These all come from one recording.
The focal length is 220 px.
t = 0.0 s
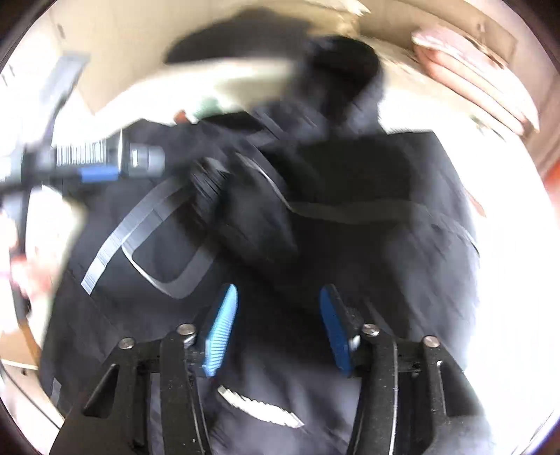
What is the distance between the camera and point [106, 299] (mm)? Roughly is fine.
186

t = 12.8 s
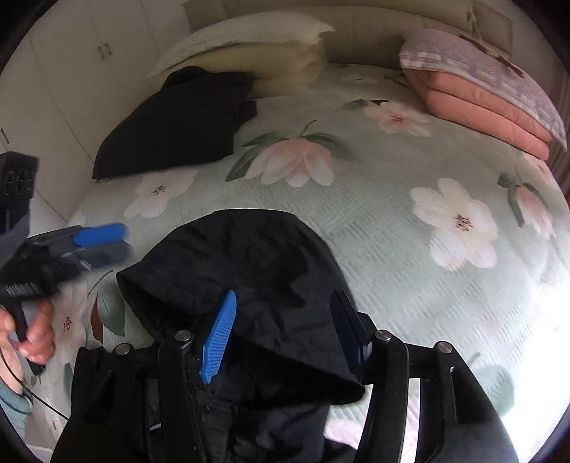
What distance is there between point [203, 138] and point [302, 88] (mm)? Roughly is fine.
400

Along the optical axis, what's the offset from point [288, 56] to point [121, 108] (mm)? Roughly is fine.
474

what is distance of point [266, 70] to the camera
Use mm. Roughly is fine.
556

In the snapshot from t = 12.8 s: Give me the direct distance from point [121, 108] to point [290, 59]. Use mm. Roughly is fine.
1267

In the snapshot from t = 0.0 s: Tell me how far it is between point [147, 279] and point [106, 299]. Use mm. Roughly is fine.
68

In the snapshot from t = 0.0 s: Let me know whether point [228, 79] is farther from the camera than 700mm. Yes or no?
No.

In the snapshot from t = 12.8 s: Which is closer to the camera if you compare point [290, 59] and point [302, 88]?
point [290, 59]

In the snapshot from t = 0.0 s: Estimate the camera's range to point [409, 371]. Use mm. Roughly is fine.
59

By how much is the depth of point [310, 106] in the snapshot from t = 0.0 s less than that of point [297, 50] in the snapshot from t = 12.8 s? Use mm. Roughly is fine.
198

